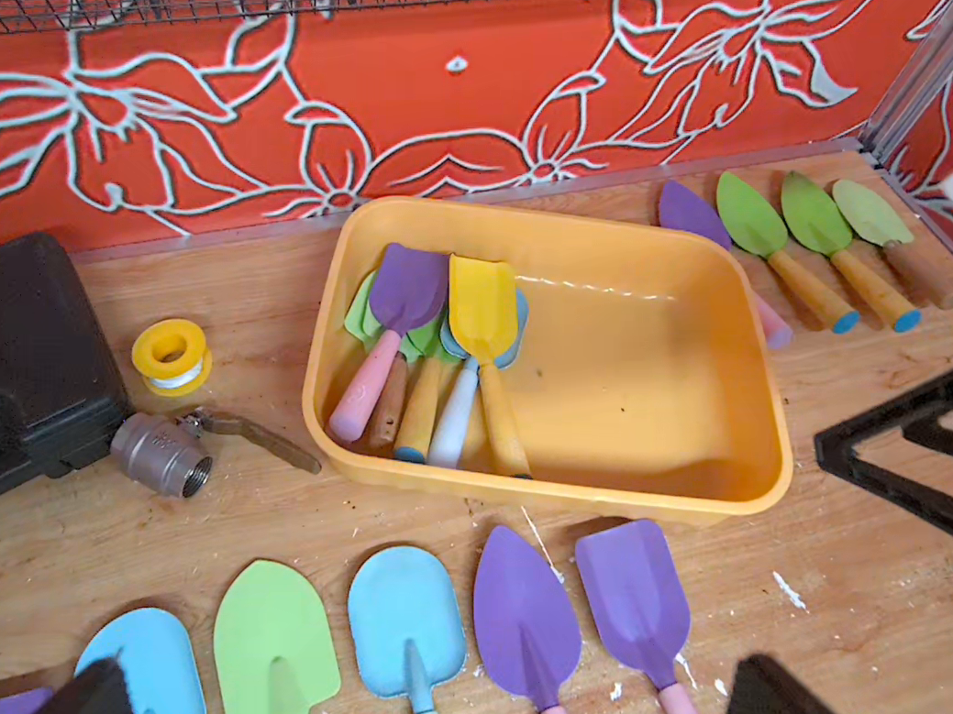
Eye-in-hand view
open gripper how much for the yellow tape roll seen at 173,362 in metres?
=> 0.056
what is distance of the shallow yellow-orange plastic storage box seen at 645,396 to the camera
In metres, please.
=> 0.541
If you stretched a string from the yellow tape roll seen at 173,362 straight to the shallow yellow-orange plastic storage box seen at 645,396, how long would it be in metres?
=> 0.400
